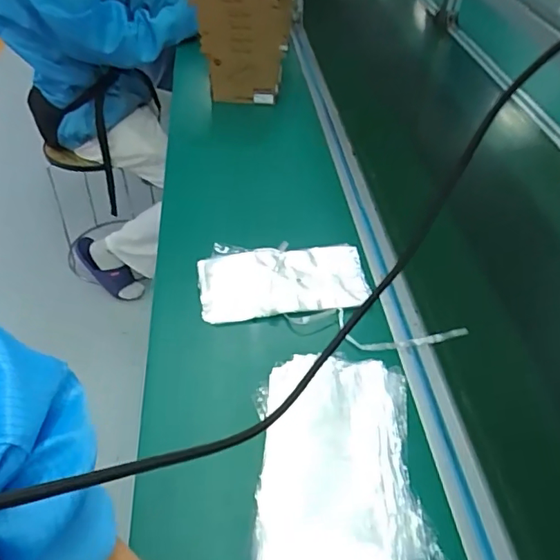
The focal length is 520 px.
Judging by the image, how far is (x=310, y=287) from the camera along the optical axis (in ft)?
2.31

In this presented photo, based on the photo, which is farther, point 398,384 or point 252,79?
point 252,79

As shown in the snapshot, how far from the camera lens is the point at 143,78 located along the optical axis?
61.73 inches

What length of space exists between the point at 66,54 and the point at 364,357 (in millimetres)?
1104

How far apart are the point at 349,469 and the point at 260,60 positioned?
2.747 feet

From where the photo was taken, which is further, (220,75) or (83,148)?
(83,148)

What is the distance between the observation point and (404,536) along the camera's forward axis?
0.47 m

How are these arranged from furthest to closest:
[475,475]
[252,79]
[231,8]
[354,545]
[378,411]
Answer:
1. [252,79]
2. [231,8]
3. [475,475]
4. [378,411]
5. [354,545]

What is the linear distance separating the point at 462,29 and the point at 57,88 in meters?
1.25

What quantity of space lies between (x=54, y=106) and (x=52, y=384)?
1274 millimetres

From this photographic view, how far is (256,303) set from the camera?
0.67m

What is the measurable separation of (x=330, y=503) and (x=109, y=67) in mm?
1197

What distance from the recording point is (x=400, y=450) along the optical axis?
0.54m

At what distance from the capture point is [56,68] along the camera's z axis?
4.267 ft

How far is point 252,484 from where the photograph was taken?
19.49 inches

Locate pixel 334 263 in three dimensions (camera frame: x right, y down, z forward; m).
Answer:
(0.077, -0.023, 0.731)

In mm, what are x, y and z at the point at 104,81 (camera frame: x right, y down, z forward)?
(-449, -505, 1333)

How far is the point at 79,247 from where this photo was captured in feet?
5.90

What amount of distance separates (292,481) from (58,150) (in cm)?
133.7

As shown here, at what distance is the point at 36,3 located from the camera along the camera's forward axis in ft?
3.85

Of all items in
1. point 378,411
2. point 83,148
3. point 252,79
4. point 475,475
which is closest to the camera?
point 378,411

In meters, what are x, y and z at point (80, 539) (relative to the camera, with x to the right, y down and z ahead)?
(-0.117, 0.153, 0.307)

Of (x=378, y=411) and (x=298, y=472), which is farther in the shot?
(x=378, y=411)
